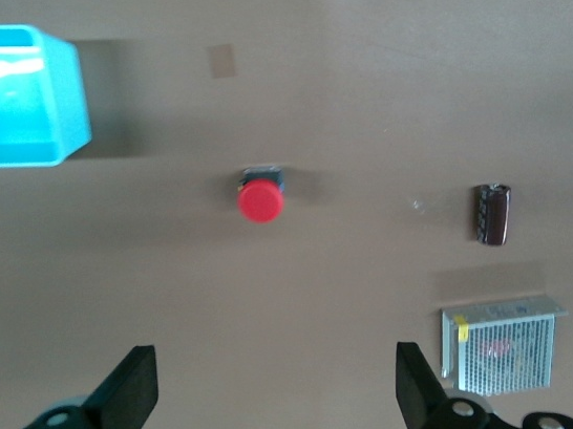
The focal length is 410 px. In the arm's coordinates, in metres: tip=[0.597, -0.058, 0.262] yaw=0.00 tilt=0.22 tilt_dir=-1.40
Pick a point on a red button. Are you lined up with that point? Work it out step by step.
Red button: at (260, 197)
Spot straight below the gripper: (283, 202)
Error right in the image ≈ -0.019 m
Error up in the image ≈ 0.006 m
Image right, in the arm's axes = (cos(yaw), sin(yaw)) = (cos(0.00), sin(0.00)) = (1.000, 0.000)
Image up, in the arm's axes = (-sin(yaw), cos(yaw)) = (0.000, 1.000)
Move = error right × image right + error up × image up = -0.019 × (1.000, 0.000) + 0.006 × (0.000, 1.000) = (-0.019, 0.006) m
Goal = tip + move = (0.597, -0.058) + (-0.019, 0.006) = (0.578, -0.052) m
Length of the move = √((-0.019)² + 0.006²) = 0.01992 m
Lined up (within 0.02 m)? 0.01992 < 0.02, so yes
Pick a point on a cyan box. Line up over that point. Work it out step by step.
Cyan box: at (26, 116)
Spot straight below the gripper: (283, 202)
Error right in the image ≈ -0.247 m
Error up in the image ≈ 0.074 m
Image right, in the arm's axes = (cos(yaw), sin(yaw)) = (cos(0.00), sin(0.00)) = (1.000, 0.000)
Image up, in the arm's axes = (-sin(yaw), cos(yaw)) = (0.000, 1.000)
Move = error right × image right + error up × image up = -0.247 × (1.000, 0.000) + 0.074 × (0.000, 1.000) = (-0.247, 0.074) m
Goal = tip + move = (0.597, -0.058) + (-0.247, 0.074) = (0.350, 0.016) m
Length of the move = √((-0.247)² + 0.074²) = 0.258 m
Lined up to begin with (within 0.02 m)? 0.258 ≥ 0.02, so no
